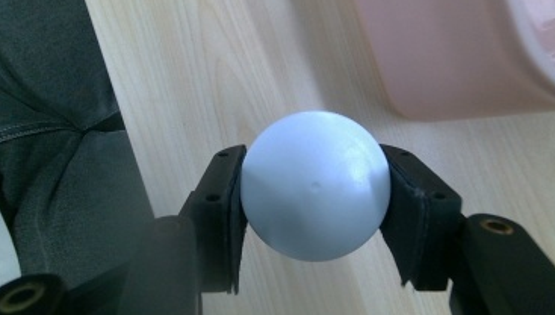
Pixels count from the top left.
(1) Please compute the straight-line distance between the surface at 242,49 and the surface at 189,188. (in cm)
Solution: About 9.4 cm.
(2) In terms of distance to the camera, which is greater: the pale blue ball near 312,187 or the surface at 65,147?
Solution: The surface at 65,147.
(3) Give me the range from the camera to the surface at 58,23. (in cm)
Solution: About 29.0 cm.
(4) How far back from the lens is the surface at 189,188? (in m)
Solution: About 0.211 m.
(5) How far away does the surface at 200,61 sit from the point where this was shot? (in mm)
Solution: About 207 mm.
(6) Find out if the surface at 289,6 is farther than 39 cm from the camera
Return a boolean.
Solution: False
